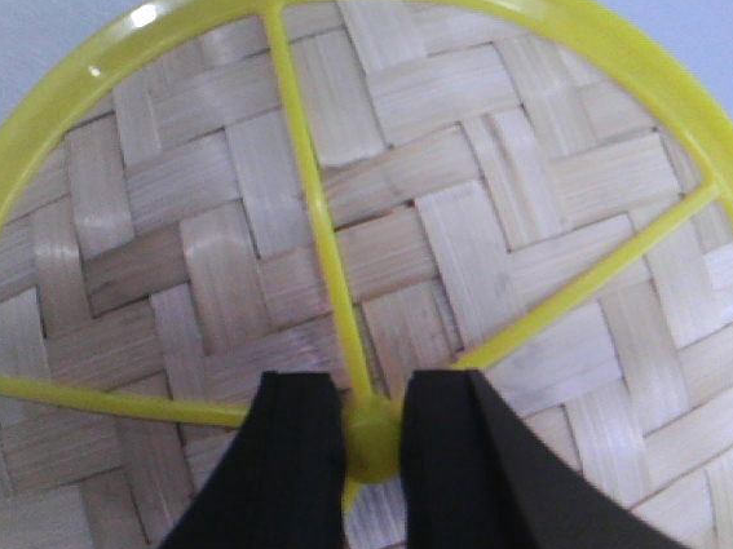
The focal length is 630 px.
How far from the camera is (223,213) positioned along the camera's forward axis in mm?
146

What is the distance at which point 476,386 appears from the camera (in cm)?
10.6

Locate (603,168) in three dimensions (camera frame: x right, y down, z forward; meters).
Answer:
(0.061, -0.027, 0.163)

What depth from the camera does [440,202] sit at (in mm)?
151

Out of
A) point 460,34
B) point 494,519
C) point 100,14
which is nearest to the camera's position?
point 494,519

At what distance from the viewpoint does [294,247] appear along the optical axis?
0.477 feet

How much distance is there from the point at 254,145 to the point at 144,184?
2.7cm

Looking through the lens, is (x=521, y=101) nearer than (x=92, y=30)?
Yes

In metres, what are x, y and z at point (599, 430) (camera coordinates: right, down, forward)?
(0.056, 0.037, 0.155)

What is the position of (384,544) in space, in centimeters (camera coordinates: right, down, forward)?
(0.4, 5.6, 13.7)

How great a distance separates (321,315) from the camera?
0.469ft

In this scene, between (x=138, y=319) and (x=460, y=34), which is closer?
(x=138, y=319)

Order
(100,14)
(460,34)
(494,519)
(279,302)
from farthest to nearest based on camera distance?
1. (100,14)
2. (460,34)
3. (279,302)
4. (494,519)

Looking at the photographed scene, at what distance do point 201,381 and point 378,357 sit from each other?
0.039 m

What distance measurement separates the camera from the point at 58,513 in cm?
14.1

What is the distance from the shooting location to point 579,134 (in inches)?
6.43

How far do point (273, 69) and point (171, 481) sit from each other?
0.320 ft

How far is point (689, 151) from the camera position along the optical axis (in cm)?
16.9

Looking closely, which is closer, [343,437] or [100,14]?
[343,437]

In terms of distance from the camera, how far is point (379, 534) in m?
0.136

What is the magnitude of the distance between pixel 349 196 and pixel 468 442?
7.0cm

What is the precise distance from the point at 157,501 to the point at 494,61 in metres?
0.132
